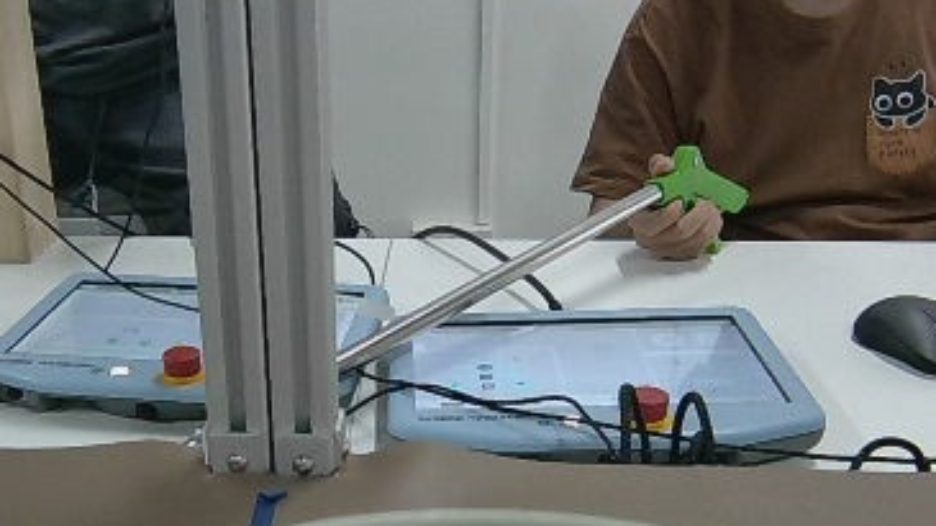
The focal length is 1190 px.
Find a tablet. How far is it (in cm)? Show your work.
Pixel: (714, 350)
Edges: (416, 384), (803, 384)
Apparent size = 803 - 416 = 387 px
Real size ≈ 27.6 cm
Distance = focal length * real size / apparent size = 1190 * 27.6 / 387 = 84.9 cm
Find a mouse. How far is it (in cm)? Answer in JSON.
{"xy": [914, 329], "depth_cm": 95.6}
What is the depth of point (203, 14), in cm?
49.6
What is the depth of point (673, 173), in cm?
114.0
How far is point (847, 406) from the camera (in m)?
0.89
